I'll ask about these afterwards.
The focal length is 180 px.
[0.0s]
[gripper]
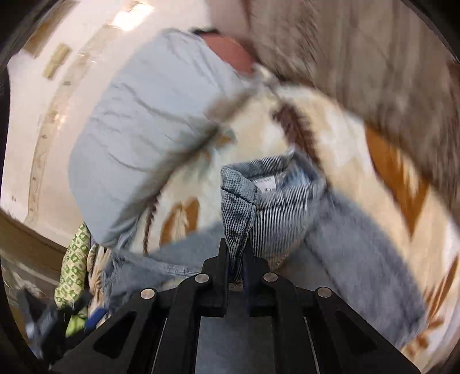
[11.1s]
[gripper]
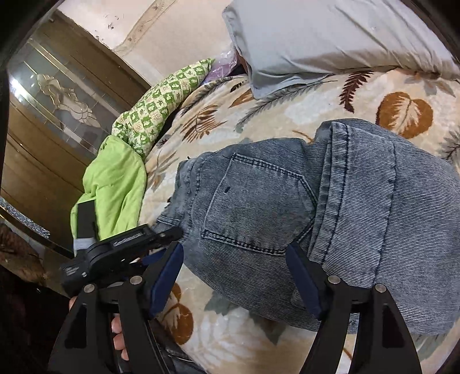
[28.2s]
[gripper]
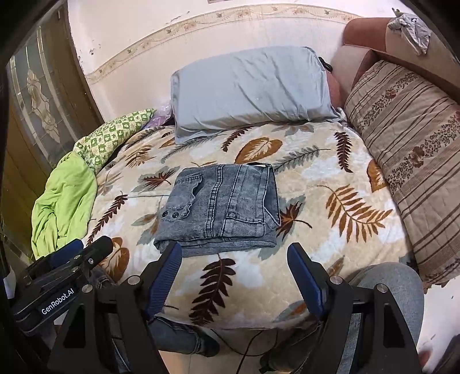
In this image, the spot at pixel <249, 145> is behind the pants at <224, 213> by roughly 24 cm.
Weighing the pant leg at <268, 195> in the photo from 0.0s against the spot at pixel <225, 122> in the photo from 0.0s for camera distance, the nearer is the pant leg at <268, 195> in the photo from 0.0s.
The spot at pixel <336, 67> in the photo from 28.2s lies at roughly 63 cm from the camera.
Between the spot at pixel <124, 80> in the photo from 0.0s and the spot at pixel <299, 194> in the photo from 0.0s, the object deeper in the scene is the spot at pixel <124, 80> in the photo from 0.0s.
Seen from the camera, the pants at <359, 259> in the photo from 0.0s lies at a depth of 12 cm.
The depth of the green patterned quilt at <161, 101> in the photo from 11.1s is 51 cm.
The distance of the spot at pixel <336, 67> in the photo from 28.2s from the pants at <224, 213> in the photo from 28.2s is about 97 cm.
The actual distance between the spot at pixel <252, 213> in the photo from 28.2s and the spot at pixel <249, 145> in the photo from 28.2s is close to 31 cm.
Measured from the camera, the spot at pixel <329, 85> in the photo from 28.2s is 60 cm away.
